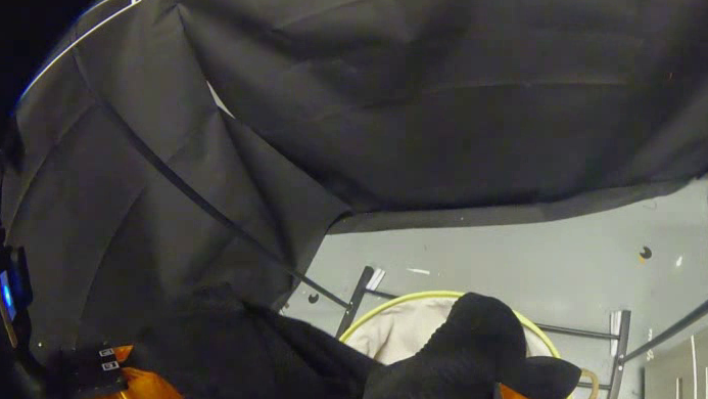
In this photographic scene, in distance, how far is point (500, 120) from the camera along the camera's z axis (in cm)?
81.0

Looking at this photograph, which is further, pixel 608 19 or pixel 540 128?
pixel 540 128

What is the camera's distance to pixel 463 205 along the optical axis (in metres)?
1.151

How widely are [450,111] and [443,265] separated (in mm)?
605

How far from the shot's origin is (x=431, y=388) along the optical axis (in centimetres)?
11.7

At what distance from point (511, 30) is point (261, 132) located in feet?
2.709

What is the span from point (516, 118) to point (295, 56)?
64.1 cm

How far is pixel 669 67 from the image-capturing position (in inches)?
18.53

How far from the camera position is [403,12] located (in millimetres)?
660

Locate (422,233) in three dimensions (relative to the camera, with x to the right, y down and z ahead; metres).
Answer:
(0.265, 0.151, 1.244)

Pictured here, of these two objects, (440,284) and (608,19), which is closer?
(608,19)

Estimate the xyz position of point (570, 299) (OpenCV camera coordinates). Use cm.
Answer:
(62.4, 32.7, 75.9)

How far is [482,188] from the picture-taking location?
104.7 cm

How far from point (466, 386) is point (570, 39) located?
2.655 feet

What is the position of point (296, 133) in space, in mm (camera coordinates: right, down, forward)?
(-200, -245, 1059)

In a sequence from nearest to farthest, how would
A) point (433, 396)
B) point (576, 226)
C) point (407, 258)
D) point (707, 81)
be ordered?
point (433, 396) < point (707, 81) < point (576, 226) < point (407, 258)

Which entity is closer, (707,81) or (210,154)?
(707,81)

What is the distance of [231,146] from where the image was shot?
3.520 ft

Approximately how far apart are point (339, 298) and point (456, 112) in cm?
87.7

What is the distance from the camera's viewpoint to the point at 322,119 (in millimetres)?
987

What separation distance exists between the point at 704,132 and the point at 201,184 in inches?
64.22

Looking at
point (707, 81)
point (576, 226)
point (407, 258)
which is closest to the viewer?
point (707, 81)

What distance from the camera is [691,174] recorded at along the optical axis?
689 millimetres
